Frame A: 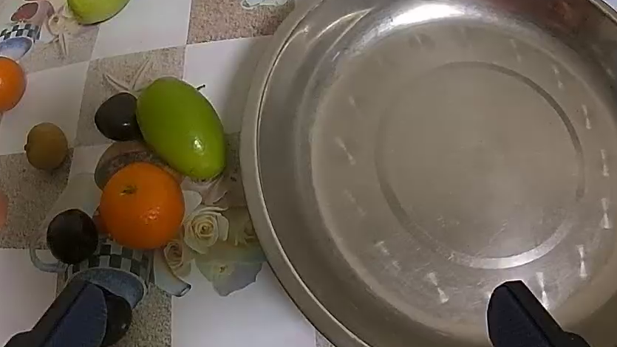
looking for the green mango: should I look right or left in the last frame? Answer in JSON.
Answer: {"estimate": "left"}
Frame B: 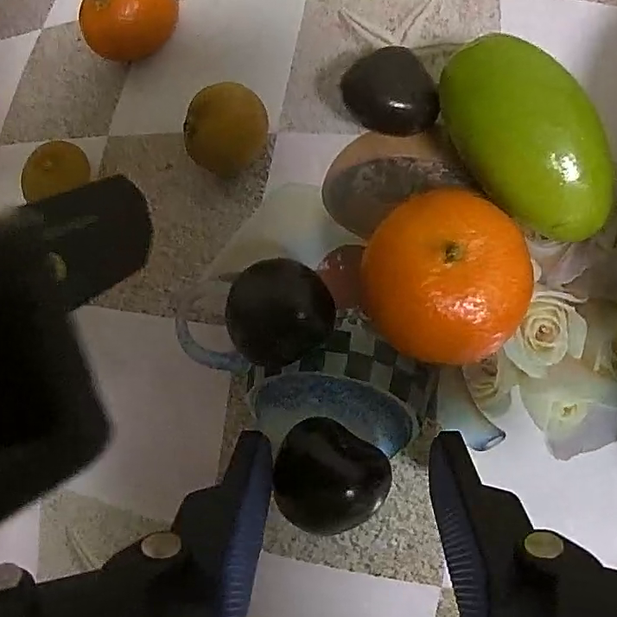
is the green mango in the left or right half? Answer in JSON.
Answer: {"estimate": "right"}
